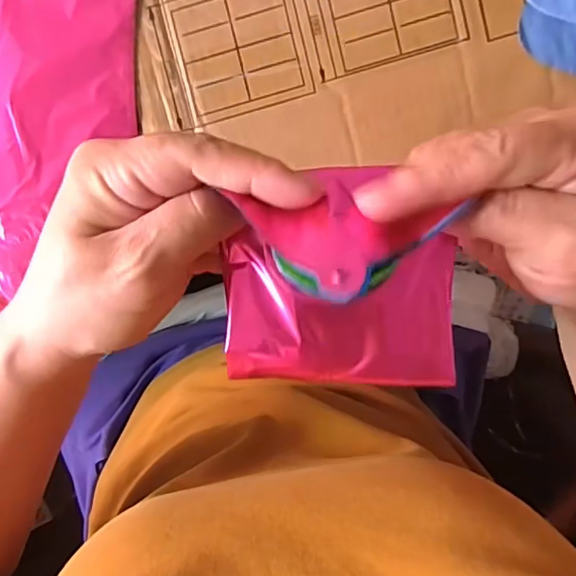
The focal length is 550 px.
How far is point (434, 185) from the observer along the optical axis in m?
0.184

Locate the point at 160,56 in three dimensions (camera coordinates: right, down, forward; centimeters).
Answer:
(-7.7, -13.6, 32.9)

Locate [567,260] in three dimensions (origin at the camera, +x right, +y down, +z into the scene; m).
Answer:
(0.094, -0.008, 0.199)

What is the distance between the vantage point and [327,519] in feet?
0.714

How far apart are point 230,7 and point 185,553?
29.5 cm

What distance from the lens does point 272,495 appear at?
0.227 m

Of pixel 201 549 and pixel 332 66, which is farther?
pixel 332 66

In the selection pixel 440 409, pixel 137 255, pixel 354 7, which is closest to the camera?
pixel 137 255

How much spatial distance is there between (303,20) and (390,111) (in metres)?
0.072

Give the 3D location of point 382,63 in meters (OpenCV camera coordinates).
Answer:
(0.051, -0.127, 0.333)

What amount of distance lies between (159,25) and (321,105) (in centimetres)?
10.6

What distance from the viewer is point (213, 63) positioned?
331 mm

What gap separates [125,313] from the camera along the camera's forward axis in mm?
190

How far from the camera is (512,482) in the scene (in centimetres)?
87.7

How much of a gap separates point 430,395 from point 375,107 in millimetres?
298

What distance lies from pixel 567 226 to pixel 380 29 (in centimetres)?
19.1

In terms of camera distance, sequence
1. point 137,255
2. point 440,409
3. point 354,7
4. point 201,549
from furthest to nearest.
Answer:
1. point 440,409
2. point 354,7
3. point 201,549
4. point 137,255

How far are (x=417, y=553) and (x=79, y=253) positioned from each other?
0.166 meters

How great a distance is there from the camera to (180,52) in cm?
33.0

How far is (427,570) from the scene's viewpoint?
0.651 ft

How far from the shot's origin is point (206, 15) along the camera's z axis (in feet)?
1.085

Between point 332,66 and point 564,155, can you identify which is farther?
point 332,66
